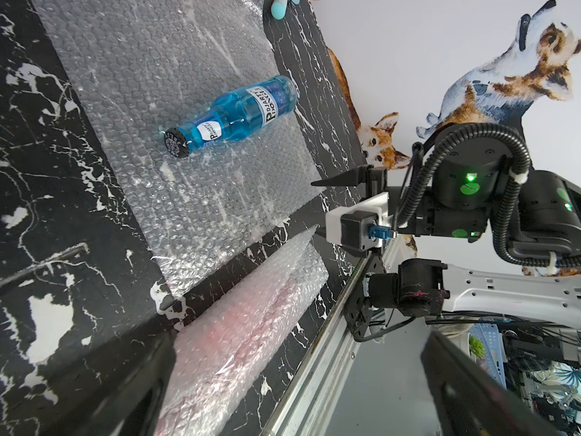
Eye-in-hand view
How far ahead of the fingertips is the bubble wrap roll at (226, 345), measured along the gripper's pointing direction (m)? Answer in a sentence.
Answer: The fingertips would draw level with the bubble wrap roll at (226, 345) after a forward move of 0.08 m.
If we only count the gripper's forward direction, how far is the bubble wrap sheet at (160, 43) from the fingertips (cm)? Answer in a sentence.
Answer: Moving straight along its axis, the tool tip reaches the level of the bubble wrap sheet at (160, 43) after 27 cm.
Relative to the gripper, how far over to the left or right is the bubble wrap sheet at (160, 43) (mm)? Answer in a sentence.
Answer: Compared with the fingertips, the bubble wrap sheet at (160, 43) sits off to the side by 156 mm to the left.
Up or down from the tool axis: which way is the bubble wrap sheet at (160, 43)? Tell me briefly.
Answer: Move up.
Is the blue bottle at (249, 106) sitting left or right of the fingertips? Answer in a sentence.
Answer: Aligning the TCP with the blue bottle at (249, 106) requires a shift to the left.
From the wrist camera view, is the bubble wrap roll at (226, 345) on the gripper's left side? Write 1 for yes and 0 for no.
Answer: 1
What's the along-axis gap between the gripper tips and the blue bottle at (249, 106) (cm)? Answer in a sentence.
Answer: For the fingertips to be even with the blue bottle at (249, 106), the arm must advance 24 cm.
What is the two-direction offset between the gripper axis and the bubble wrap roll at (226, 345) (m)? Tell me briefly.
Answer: It's 0.06 m to the left and 0.11 m down.
